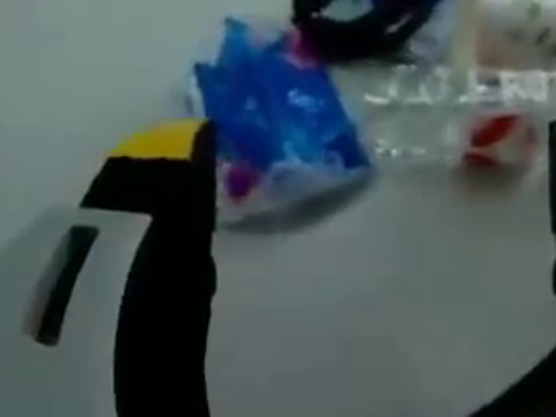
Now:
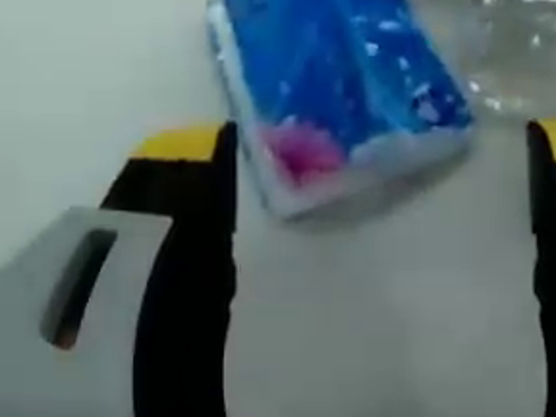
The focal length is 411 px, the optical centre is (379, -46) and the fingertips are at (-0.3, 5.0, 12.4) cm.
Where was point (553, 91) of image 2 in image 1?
[430, 141]
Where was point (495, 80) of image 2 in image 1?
[387, 133]
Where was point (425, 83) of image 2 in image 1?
[334, 136]
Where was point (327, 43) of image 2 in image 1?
[259, 105]
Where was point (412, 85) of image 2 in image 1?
[324, 137]
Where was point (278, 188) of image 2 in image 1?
[225, 204]
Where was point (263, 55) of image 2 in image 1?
[220, 114]
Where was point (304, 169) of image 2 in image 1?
[242, 193]
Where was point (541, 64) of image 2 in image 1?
[416, 120]
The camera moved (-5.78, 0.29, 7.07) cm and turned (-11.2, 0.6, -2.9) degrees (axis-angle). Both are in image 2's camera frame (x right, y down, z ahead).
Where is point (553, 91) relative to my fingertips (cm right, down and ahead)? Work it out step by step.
Match in image 1: (430, 141)
Lens distortion: too large to triangulate
Depth by eye ≈ 17.0 cm
Right of the camera ≈ 8.0 cm
Down from the camera ≈ 6.3 cm
Offset = (right, down, depth) - fingertips = (8.0, 6.3, 17.0) - (-0.3, 5.0, 12.4) = (8.3, 1.3, 4.6) cm
Would the fingertips close on that exact spot? no
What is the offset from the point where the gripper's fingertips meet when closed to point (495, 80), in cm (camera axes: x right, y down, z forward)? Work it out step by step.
Match in image 1: (387, 133)
Lens distortion: significant, but it mostly cancels in the depth
Without the rotation = (387, 133) rotated by (11.2, -0.6, 2.9) degrees = (376, 44)
Shift in x = 376 - 495 = -119 px
Pixels from centre = 376 - 379 = -3 px
Depth = (focal length * move right - pixels from centre * move ahead) / shift = (411 * (-5.78) - (-3) * 7.07) / (-119) = (-2375.58 - (-21.21)) / (-119) = -2354.37 / (-119) = 19.8 cm
Right of the camera ≈ 6.0 cm
Down from the camera ≈ 6.5 cm
Offset = (right, down, depth) - fingertips = (6.0, 6.5, 19.8) - (-0.3, 5.0, 12.4) = (6.3, 1.5, 7.4) cm
Would the fingertips close on that exact spot? no
